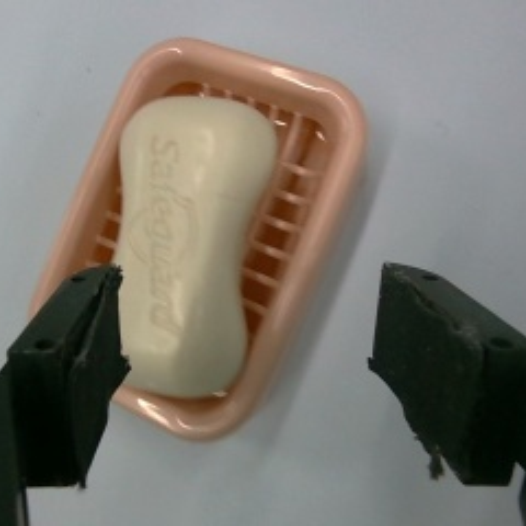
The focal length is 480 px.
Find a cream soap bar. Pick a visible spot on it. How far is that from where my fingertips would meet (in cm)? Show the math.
Where the fingertips would meet: pixel (251, 294), depth: about 11.4 cm
Cream soap bar: pixel (198, 145), depth: about 13.6 cm
Forward = object depth - fingertip depth = 13.6 - 11.4 = 2.2 cm
Right of the fingertips: about -1.3 cm
Down from the fingertips: about -4.1 cm
Total distance = sqrt(forward^2 + right^2 + down^2) = sqrt(2.2^2 + (-1.3)^2 + (-4.1)^2) = 4.8 cm
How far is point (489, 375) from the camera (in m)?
0.068
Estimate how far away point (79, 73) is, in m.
0.207
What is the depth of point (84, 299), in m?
0.083
